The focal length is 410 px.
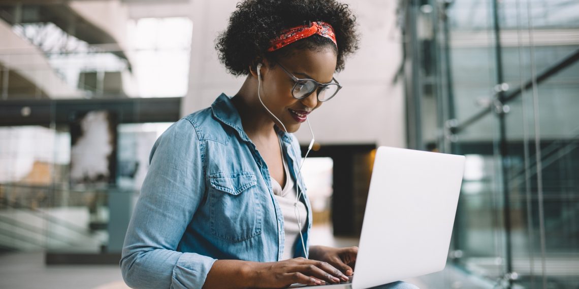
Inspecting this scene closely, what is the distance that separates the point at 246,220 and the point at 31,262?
6483 millimetres

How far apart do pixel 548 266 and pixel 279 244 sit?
228 cm

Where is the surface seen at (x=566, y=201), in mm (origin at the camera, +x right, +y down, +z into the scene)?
(1617, 334, 2375)

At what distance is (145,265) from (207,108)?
42cm

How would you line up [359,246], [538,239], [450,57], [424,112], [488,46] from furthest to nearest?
[424,112]
[450,57]
[488,46]
[538,239]
[359,246]

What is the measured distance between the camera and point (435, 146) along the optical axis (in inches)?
191

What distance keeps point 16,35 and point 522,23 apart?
7625mm

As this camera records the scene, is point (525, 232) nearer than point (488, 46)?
Yes

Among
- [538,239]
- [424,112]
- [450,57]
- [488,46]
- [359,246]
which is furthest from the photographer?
[424,112]

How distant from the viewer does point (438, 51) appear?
4.73 m

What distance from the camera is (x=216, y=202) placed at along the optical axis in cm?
90

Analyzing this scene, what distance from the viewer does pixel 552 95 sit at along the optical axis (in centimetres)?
247

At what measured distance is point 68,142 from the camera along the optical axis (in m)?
5.89

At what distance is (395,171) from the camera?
78 cm

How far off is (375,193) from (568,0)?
7.36ft

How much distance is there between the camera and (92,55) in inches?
250

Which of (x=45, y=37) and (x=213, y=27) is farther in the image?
(x=45, y=37)

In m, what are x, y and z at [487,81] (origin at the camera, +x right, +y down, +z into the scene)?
(1.77, -0.56, 3.62)

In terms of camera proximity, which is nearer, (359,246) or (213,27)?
(359,246)

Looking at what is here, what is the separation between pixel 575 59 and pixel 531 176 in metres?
0.88

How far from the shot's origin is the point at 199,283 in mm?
802

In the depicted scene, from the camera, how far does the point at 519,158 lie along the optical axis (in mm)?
2994

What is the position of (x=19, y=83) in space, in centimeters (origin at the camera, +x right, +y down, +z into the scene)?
(-468, -105, 704)
